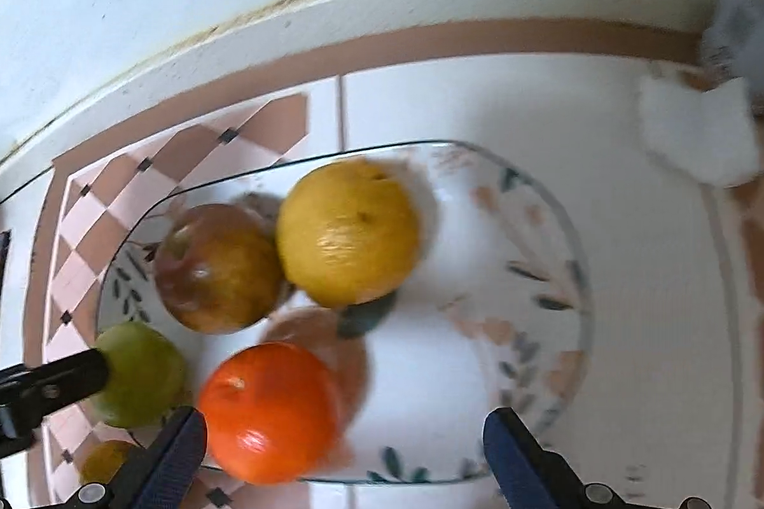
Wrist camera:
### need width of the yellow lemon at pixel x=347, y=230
Approx. 5.8cm

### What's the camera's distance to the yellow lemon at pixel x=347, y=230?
Approx. 14.2cm

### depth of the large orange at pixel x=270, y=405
Approx. 14.5cm

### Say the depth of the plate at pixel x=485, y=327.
Approx. 17.5cm

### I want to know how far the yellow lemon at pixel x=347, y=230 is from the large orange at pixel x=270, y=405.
Approx. 7.2cm

